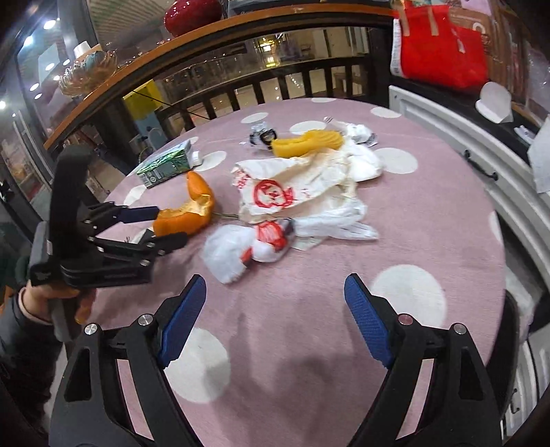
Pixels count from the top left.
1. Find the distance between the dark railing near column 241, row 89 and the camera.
97.1 centimetres
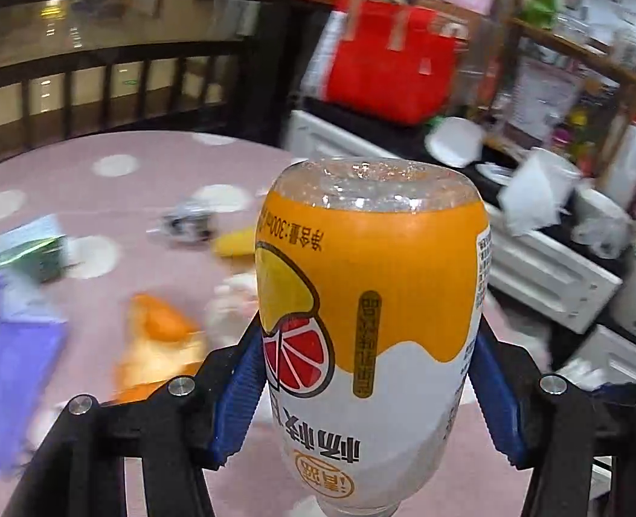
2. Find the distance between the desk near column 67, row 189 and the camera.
41.2 centimetres
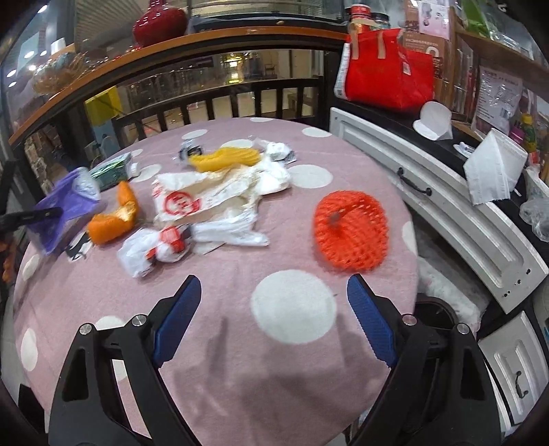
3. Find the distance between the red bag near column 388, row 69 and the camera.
38.9 centimetres
